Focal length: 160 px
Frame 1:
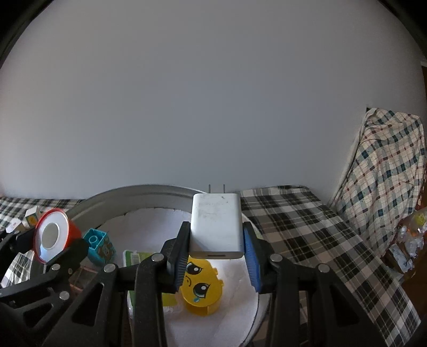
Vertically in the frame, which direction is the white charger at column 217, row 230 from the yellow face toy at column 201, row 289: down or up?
Up.
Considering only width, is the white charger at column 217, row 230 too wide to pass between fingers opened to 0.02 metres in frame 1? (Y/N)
Y.
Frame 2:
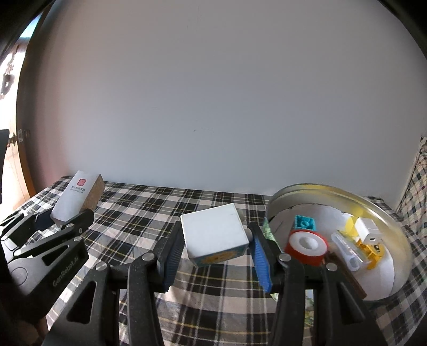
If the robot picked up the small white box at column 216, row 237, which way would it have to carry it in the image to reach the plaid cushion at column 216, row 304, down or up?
Down.
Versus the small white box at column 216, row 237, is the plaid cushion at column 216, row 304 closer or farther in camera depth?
Farther.
